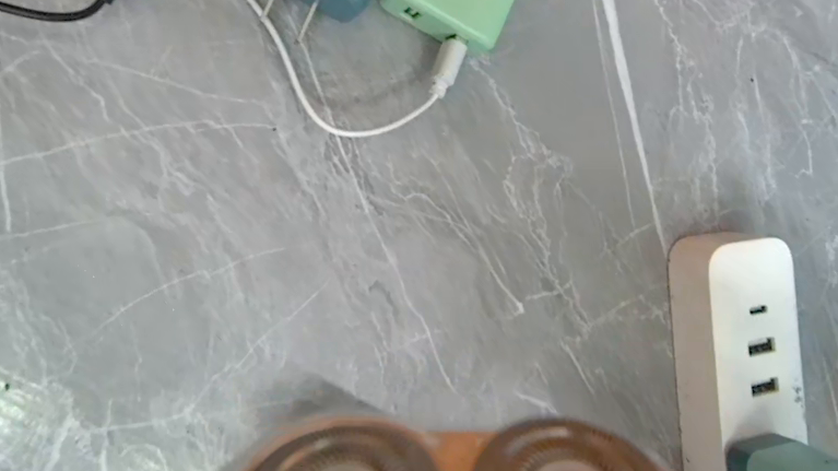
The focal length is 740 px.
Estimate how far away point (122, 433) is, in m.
0.22
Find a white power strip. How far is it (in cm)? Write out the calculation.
Pixel: (729, 270)
Edges: (676, 377), (801, 368)
Apparent size = √((801 − 676)² + (377 − 368)²) = 125 px
Physical size ≈ 4.7 cm
Depth = focal length × physical size ÷ apparent size = 740 × 4.7 ÷ 125 = 27.8 cm
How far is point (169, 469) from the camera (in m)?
0.23
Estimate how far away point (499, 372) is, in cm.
26.8
